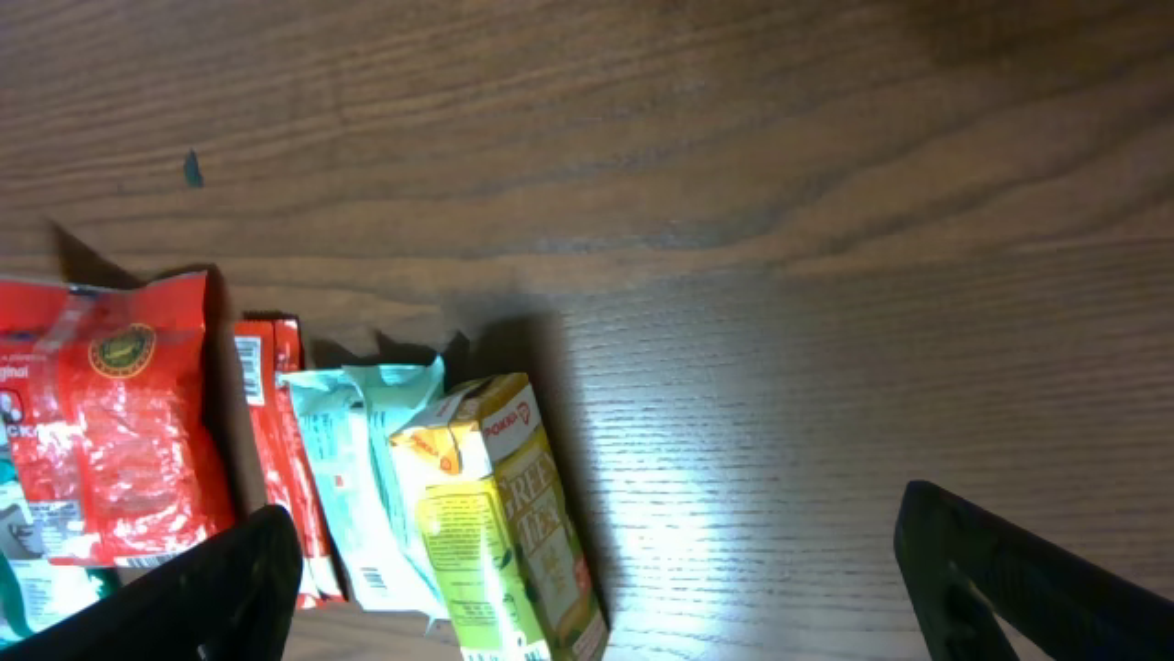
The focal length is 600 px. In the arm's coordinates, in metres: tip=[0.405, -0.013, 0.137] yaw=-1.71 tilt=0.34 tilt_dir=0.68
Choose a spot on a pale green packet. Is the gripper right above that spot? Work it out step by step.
Pale green packet: at (356, 403)
Where the gripper would land: (677, 346)
Offset right in the picture ≈ -0.132 m
Offset up in the picture ≈ -0.029 m
Picture right, in the arm's axes = (cos(yaw), sin(yaw)) = (cos(-1.71), sin(-1.71)) = (-0.139, -0.990)
Picture up, in the arm's axes = (-sin(yaw), cos(yaw)) = (0.990, -0.139)
Move = offset right × picture right + offset up × picture up = -0.132 × (-0.139, -0.990) + (-0.029) × (0.990, -0.139) = (-0.010, 0.135) m
Target = tip + move = (0.405, -0.013) + (-0.010, 0.135) = (0.395, 0.122) m
Distance to move = √((-0.010)² + 0.135²) = 0.135 m
Lined up (within 0.02 m)? 0.135 ≥ 0.02, so no
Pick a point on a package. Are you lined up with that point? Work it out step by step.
Package: at (483, 487)
Where the gripper would land: (677, 346)
Offset right in the picture ≈ -0.061 m
Offset up in the picture ≈ -0.044 m
Picture right, in the arm's axes = (cos(yaw), sin(yaw)) = (cos(-1.71), sin(-1.71)) = (-0.139, -0.990)
Picture up, in the arm's axes = (-sin(yaw), cos(yaw)) = (0.990, -0.139)
Move = offset right × picture right + offset up × picture up = -0.061 × (-0.139, -0.990) + (-0.044) × (0.990, -0.139) = (-0.035, 0.067) m
Target = tip + move = (0.405, -0.013) + (-0.035, 0.067) = (0.370, 0.054) m
Distance to move = √((-0.035)² + 0.067²) = 0.076 m
Lined up (within 0.02 m)? 0.076 ≥ 0.02, so no
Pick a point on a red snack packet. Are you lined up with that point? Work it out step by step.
Red snack packet: at (266, 340)
Where the gripper would land: (677, 346)
Offset right in the picture ≈ -0.193 m
Offset up in the picture ≈ -0.009 m
Picture right, in the arm's axes = (cos(yaw), sin(yaw)) = (cos(-1.71), sin(-1.71)) = (-0.139, -0.990)
Picture up, in the arm's axes = (-sin(yaw), cos(yaw)) = (0.990, -0.139)
Move = offset right × picture right + offset up × picture up = -0.193 × (-0.139, -0.990) + (-0.009) × (0.990, -0.139) = (0.018, 0.192) m
Target = tip + move = (0.405, -0.013) + (0.018, 0.192) = (0.423, 0.179) m
Distance to move = √(0.018² + 0.192²) = 0.193 m
Lined up (within 0.02 m)? 0.193 ≥ 0.02, so no
